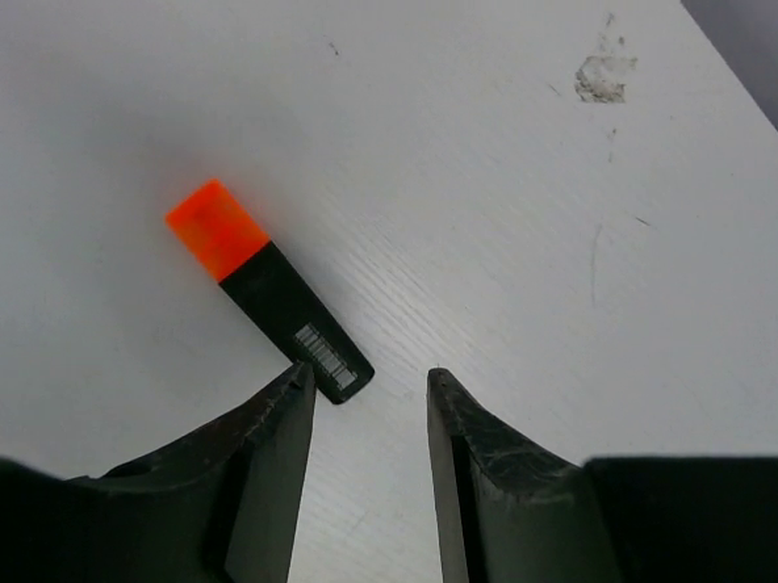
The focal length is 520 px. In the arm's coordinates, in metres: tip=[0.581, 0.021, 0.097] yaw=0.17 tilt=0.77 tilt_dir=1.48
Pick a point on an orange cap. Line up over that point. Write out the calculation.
Orange cap: at (214, 226)
Spot straight below the gripper: (335, 336)
Error right in the picture ≈ -0.046 m
Error up in the picture ≈ 0.045 m
Picture right, in the arm's axes = (cos(yaw), sin(yaw)) = (cos(0.17), sin(0.17)) = (0.986, 0.169)
Picture up, in the arm's axes = (-sin(yaw), cos(yaw)) = (-0.169, 0.986)
Move = error right * picture right + error up * picture up = -0.046 * (0.986, 0.169) + 0.045 * (-0.169, 0.986) = (-0.053, 0.037) m
Goal = tip + move = (0.581, 0.021) + (-0.053, 0.037) = (0.528, 0.058) m
Length of the move = sqrt((-0.053)^2 + 0.037^2) = 0.065 m
Lined up already (within 0.02 m)? 0.065 >= 0.02, so no
